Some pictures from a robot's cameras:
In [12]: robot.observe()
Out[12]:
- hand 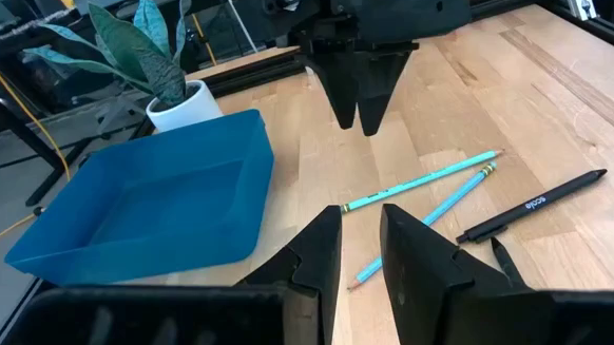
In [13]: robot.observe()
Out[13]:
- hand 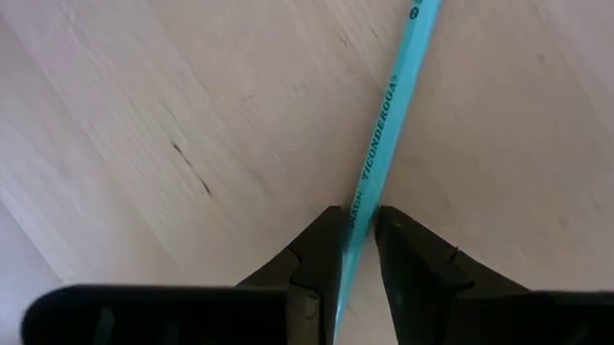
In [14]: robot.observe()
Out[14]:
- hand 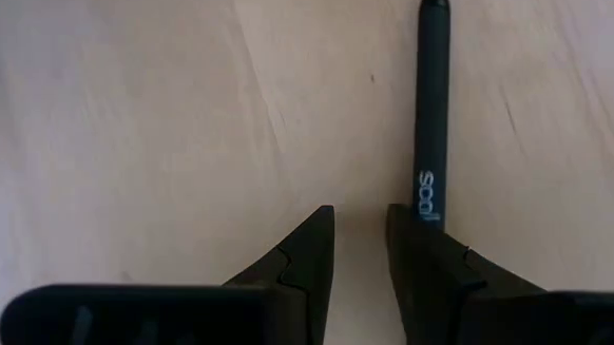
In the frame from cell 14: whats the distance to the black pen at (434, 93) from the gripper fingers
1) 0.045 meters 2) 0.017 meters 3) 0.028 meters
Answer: 1
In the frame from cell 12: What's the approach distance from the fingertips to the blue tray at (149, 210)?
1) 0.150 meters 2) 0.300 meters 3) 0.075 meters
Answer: 2
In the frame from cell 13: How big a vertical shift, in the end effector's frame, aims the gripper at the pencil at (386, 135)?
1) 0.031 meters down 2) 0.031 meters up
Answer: 2
